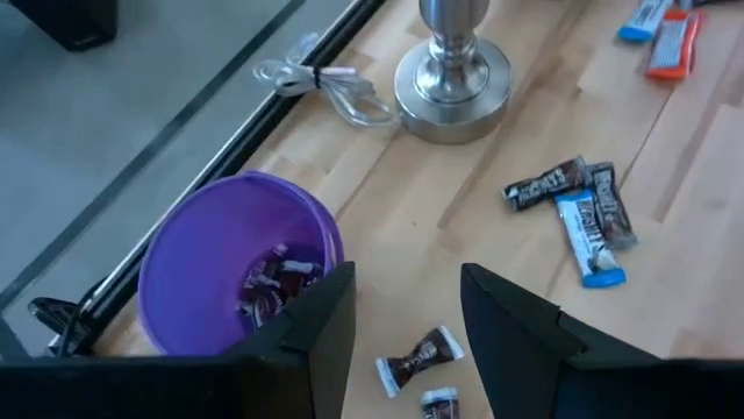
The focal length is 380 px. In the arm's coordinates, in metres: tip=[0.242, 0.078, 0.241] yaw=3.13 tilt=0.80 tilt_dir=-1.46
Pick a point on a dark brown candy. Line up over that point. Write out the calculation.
Dark brown candy: at (417, 357)
Going straight down, the gripper lands at: (424, 352)
Error right in the image ≈ -0.005 m
Error up in the image ≈ -0.004 m
Image right, in the arm's axes = (cos(yaw), sin(yaw)) = (cos(3.13), sin(3.13)) = (-1.000, 0.012)
Image up, in the arm's axes = (-sin(yaw), cos(yaw)) = (-0.012, -1.000)
Move = error right * image right + error up * image up = -0.005 * (-1.000, 0.012) + (-0.004) * (-0.012, -1.000) = (0.005, 0.004) m
Goal = tip + move = (0.242, 0.078) + (0.005, 0.004) = (0.247, 0.082) m
Distance to move = sqrt(0.005^2 + 0.004^2) = 0.006 m
Already lined up (within 0.02 m)? 0.006 < 0.02, so yes
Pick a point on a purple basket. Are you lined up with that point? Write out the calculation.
Purple basket: at (192, 274)
Going straight down, the gripper lands at: (424, 352)
Error right in the image ≈ -0.192 m
Error up in the image ≈ 0.062 m
Image right, in the arm's axes = (cos(yaw), sin(yaw)) = (cos(3.13), sin(3.13)) = (-1.000, 0.012)
Image up, in the arm's axes = (-sin(yaw), cos(yaw)) = (-0.012, -1.000)
Move = error right * image right + error up * image up = -0.192 * (-1.000, 0.012) + 0.062 * (-0.012, -1.000) = (0.191, -0.064) m
Goal = tip + move = (0.242, 0.078) + (0.191, -0.064) = (0.433, 0.014) m
Distance to move = sqrt(0.191^2 + (-0.064)^2) = 0.201 m
Lined up (within 0.02 m)? 0.201 >= 0.02, so no
